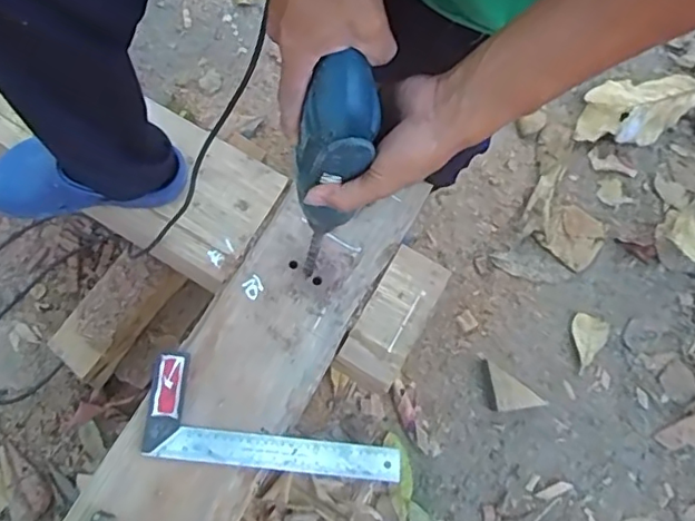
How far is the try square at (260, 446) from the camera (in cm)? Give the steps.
Edges: (144, 425), (400, 454)
Real span ~ 30.8 cm
Apparent span = sqrt((400 - 144)**2 + (454 - 425)**2) = 258 px
Focal length ~ 630 px
Distance from the camera = focal length * real span / apparent span = 630 * 30.8 / 258 = 75.2 cm
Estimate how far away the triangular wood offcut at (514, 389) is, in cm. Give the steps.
Edges: (484, 360), (547, 404)
Real span ~ 13.7 cm
Apparent span = sqrt((547 - 484)**2 + (404 - 360)**2) = 77 px
Distance from the camera = focal length * real span / apparent span = 630 * 13.7 / 77 = 112.1 cm
